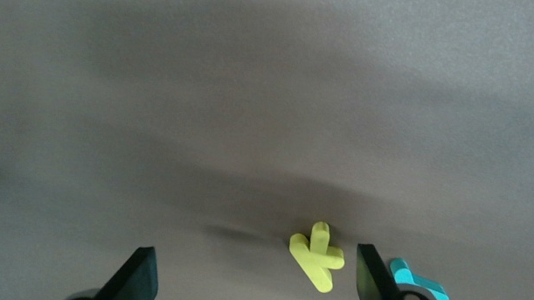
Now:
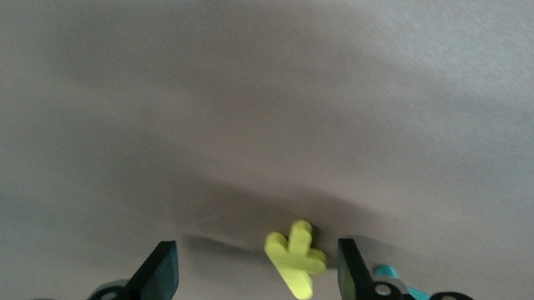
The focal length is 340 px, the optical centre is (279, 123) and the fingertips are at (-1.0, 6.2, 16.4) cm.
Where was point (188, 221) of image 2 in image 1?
[207, 213]
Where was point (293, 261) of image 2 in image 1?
[314, 258]
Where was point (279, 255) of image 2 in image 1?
[301, 254]
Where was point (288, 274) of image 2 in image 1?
[310, 269]
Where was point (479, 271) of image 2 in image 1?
[484, 260]
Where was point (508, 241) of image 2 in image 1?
[509, 232]
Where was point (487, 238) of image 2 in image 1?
[490, 230]
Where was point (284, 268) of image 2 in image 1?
[306, 264]
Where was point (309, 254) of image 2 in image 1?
[328, 252]
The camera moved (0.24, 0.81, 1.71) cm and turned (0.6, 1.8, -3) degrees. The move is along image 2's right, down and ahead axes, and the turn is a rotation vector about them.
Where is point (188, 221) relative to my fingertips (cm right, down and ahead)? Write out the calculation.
Same point in image 1: (207, 213)
Lens distortion: small
Without the rotation = (207, 213) rotated by (-0.6, -1.8, 3) degrees = (191, 213)
Shift in y = 213 − 221 = -8 px, too small to triangulate
Depth ≈ 15.3 cm
Right of the camera = (x − centre x) × depth ÷ focal length = (188 − 279) × 15.3 ÷ 340 = -4.1 cm
Down from the camera = (y − centre y) × depth ÷ focal length = (221 − 123) × 15.3 ÷ 340 = 4.4 cm
Offset = (right, down, depth) − fingertips = (-4.1, 4.4, 15.3) − (-1.0, 6.2, 16.4) = (-3.1, -1.8, -1.1) cm
If I closed now, would that point be between the fingertips? no
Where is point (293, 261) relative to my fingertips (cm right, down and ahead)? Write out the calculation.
Same point in image 1: (314, 258)
Lens distortion: small
Without the rotation = (314, 258) rotated by (-0.6, -1.8, 3) degrees = (296, 263)
Shift in x = 296 − 293 = 3 px, too small to triangulate
Depth ≈ 14.8 cm
Right of the camera = (x − centre x) × depth ÷ focal length = (293 − 279) × 14.8 ÷ 340 = 0.6 cm
Down from the camera = (y − centre y) × depth ÷ focal length = (261 − 123) × 14.8 ÷ 340 = 6.0 cm
Offset = (right, down, depth) − fingertips = (0.6, 6.0, 14.8) − (-1.0, 6.2, 16.4) = (1.6, -0.2, -1.6) cm
If I closed now, would that point be between the fingertips? yes
